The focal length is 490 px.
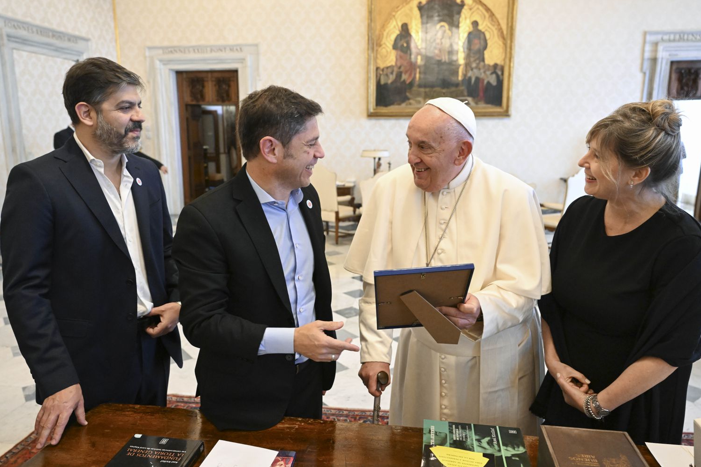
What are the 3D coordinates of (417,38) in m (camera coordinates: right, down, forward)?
(1.27, -3.67, 9.30)

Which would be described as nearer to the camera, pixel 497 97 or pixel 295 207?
pixel 295 207

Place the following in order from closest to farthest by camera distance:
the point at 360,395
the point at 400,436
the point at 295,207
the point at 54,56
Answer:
the point at 400,436
the point at 295,207
the point at 360,395
the point at 54,56

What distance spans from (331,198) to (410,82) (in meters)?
3.18

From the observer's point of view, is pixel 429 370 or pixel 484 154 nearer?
pixel 429 370

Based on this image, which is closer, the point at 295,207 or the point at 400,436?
the point at 400,436

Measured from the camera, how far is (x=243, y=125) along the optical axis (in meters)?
1.67

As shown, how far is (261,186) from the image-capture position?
5.47 feet

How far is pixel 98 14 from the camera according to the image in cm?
990

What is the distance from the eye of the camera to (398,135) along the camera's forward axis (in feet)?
32.2

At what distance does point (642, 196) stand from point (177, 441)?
1.71 metres

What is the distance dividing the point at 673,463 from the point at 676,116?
41.5 inches

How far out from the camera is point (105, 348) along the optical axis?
6.29 feet

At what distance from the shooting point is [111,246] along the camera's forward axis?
6.16 ft

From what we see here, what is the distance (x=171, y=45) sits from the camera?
33.6 feet

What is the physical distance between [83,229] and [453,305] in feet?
4.44

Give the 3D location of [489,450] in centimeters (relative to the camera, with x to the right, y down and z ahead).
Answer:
(39, 61, 140)

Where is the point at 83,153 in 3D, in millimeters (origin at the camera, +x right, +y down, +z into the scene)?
(-1031, -309, 1912)

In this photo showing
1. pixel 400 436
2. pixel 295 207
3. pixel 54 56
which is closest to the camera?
pixel 400 436

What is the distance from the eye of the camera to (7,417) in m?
3.18

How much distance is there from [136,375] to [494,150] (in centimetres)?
868

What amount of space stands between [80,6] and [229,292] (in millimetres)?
10138

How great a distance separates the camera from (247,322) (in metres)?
1.47
